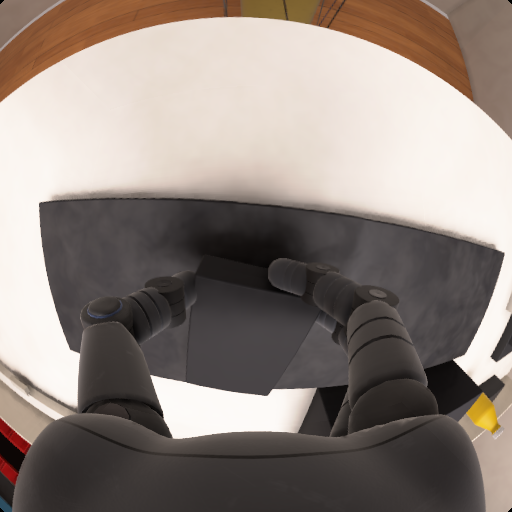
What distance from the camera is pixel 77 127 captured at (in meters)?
0.164

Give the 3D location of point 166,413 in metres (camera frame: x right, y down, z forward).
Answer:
(-0.160, 0.282, 0.292)

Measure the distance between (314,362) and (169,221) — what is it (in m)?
0.218

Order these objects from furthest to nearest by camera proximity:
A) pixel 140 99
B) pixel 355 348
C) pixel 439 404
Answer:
1. pixel 439 404
2. pixel 140 99
3. pixel 355 348

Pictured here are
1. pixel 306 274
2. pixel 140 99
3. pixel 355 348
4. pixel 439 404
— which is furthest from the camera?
pixel 439 404

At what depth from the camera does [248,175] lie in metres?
0.193

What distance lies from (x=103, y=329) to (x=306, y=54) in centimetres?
28.2

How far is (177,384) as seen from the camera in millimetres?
267

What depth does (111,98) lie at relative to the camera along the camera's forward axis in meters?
0.158

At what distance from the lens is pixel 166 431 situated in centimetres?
4.3

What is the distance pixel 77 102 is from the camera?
0.153m

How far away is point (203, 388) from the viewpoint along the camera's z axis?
0.269 metres

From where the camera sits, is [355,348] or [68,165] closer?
[355,348]

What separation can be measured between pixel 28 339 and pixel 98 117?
0.467m

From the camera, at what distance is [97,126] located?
167 mm

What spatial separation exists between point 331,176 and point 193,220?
137 millimetres

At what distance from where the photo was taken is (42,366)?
27.4 centimetres

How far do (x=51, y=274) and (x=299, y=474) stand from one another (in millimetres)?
317

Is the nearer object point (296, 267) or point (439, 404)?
point (296, 267)

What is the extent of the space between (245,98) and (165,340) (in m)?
0.265

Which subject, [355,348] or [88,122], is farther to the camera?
[88,122]

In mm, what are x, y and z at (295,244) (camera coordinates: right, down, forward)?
(35, -10, 187)

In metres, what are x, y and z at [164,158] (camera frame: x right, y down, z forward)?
(-0.090, -0.096, 0.184)
